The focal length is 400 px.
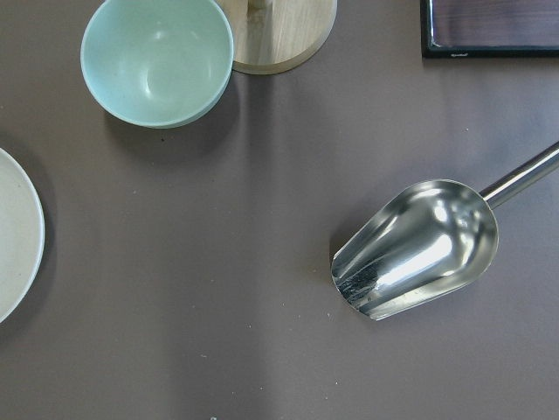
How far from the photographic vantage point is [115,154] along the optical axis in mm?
399

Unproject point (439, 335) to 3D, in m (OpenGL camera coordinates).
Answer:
(0.148, -0.118, -0.377)

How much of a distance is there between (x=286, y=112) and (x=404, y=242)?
0.552ft

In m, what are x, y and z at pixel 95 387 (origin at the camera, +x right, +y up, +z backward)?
(-0.174, -0.168, -0.380)

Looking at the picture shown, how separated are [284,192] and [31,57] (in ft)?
0.96

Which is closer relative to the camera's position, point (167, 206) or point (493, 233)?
point (493, 233)

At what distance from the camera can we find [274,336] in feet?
1.25

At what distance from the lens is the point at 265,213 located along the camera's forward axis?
39.0 centimetres

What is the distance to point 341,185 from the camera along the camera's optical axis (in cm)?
39.1

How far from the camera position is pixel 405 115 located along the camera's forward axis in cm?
39.5

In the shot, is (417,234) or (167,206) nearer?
(417,234)

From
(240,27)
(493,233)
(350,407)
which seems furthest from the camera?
(240,27)

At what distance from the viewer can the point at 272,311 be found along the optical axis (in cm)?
38.3

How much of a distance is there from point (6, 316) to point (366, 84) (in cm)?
40.2

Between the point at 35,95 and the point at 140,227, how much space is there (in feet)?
0.57

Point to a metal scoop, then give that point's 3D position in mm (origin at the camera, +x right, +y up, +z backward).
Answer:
(419, 249), at (123, -36, -357)

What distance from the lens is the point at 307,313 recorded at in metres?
0.38

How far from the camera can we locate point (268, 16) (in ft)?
1.30
